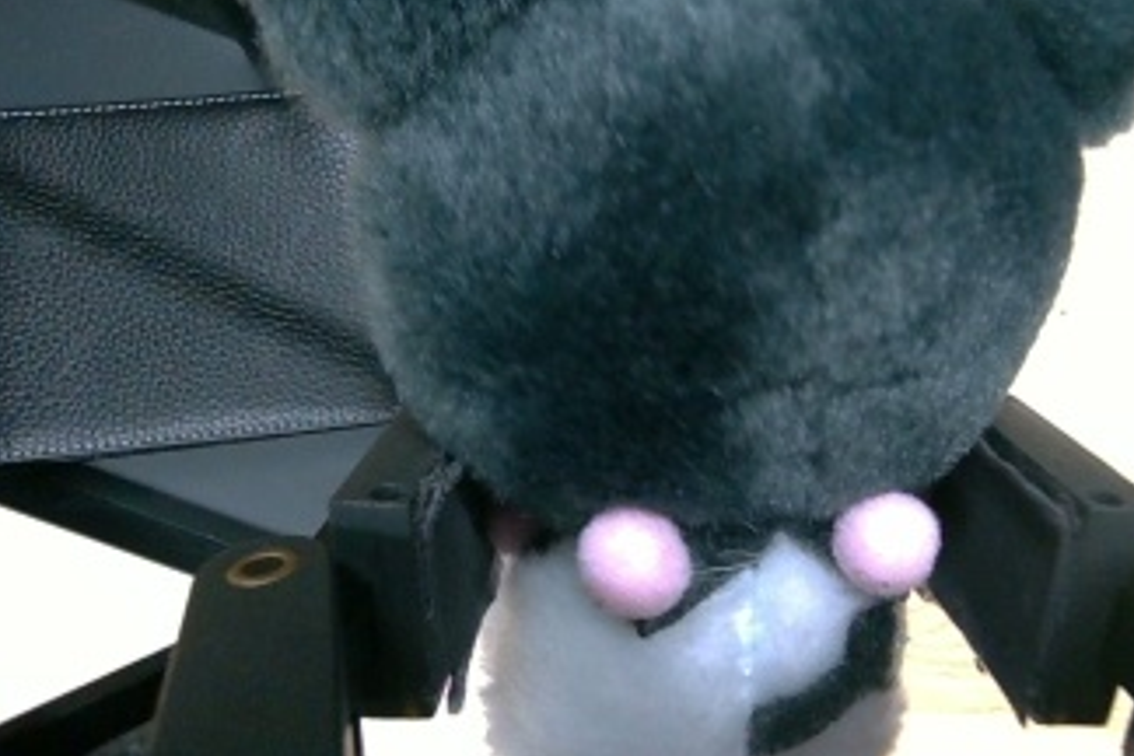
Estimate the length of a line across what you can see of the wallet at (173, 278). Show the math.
Physical size: about 9.4 cm
Opposite edges: (162, 103), (184, 441)
Size in pixels = sqrt((184 - 162)^2 + (441 - 103)^2) = 339 px
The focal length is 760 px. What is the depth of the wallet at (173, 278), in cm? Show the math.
Depth = focal length * physical size / size in pixels = 760 * 9.4 / 339 = 21.1 cm
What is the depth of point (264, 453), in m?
0.22
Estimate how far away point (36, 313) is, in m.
0.20
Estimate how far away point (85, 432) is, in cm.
19.8
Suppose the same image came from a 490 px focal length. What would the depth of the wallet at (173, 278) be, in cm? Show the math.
Depth = focal length * physical size / size in pixels = 490 * 9.4 / 339 = 13.6 cm
